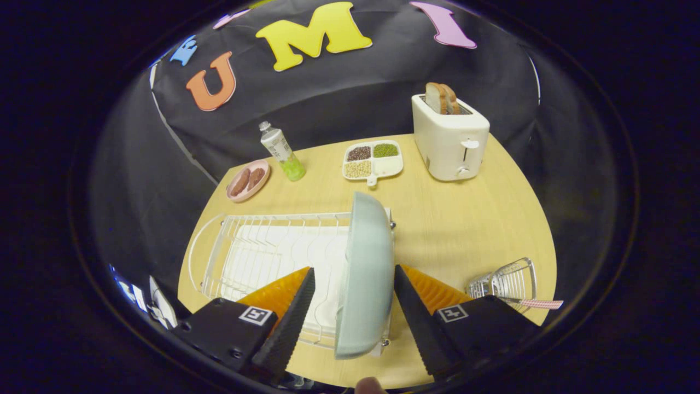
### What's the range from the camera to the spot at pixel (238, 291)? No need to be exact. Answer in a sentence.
The camera's distance to the spot at pixel (238, 291) comes out to 28 centimeters.

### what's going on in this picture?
a fisheye view of a light wooden table with a toaster, a bottle, a dish rack and some food, with a pale green dish at the gripper in front.

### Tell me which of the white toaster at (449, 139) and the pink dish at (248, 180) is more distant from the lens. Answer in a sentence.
For the white toaster at (449, 139) versus the pink dish at (248, 180), the deeper object is the pink dish.

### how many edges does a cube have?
12 edges

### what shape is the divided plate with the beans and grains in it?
it's roughly square with rounded corners.

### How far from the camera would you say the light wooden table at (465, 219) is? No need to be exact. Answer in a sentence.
The light wooden table at (465, 219) lies at roughly 30 centimeters from the camera.

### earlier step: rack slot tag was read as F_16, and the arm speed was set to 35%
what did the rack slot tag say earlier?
F_16

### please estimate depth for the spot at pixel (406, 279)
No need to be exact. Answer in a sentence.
From where the picture was taken, the spot at pixel (406, 279) is about 12 centimeters away.

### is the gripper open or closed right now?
partly open, with a dish between the fingers

